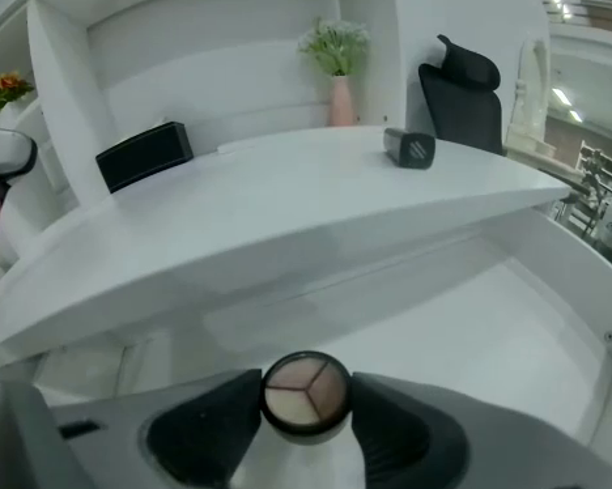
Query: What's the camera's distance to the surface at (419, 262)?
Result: ~224 mm
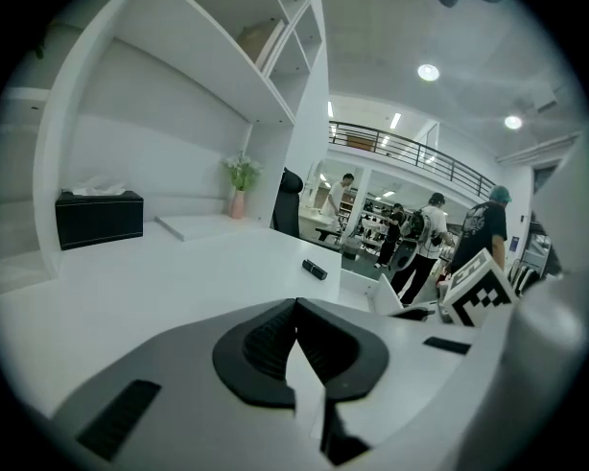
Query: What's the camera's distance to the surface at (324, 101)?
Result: ~1432 mm
